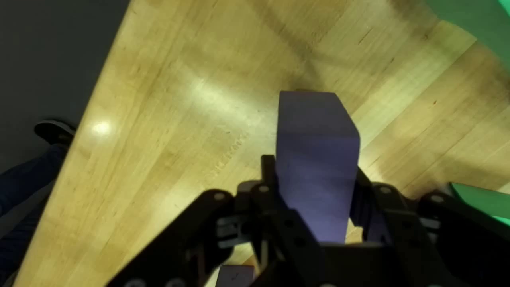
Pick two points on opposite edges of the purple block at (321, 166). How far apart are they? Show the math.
Real size ~ 3.7 cm
Endpoints: (275, 164), (357, 169)
Size in the image = sqrt((357 - 275)**2 + (169 - 164)**2) = 82 px
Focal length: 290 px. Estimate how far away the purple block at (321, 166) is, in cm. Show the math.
Depth = focal length * real size / size in the image = 290 * 3.7 / 82 = 13.1 cm
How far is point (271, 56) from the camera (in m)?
0.209
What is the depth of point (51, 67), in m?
1.230
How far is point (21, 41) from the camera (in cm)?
119.1
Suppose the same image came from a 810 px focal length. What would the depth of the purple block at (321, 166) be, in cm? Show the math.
Depth = focal length * real size / size in the image = 810 * 3.7 / 82 = 36.5 cm
